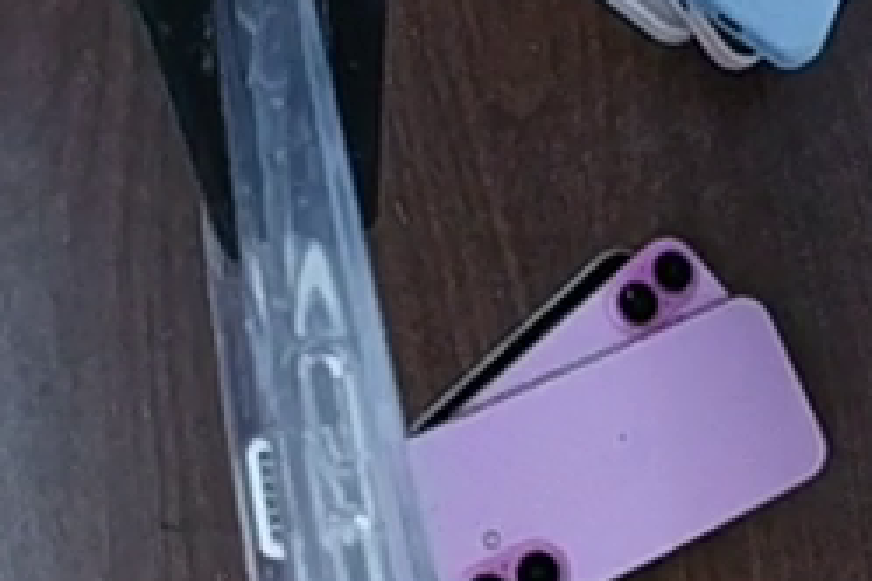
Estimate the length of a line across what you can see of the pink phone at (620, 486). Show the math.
True size ≈ 6.9 cm
Edges: (570, 371), (653, 561)
Apparent size = √((653 − 570)² + (561 − 371)²) = 207 px
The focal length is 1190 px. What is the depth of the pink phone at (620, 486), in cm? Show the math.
Depth = focal length × true size / apparent size = 1190 × 6.9 / 207 = 39.7 cm
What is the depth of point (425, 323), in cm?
42.7
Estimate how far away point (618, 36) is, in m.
0.47
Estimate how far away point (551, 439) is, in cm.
38.8
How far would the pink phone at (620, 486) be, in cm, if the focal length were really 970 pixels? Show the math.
Depth = focal length × true size / apparent size = 970 × 6.9 / 207 = 32.3 cm
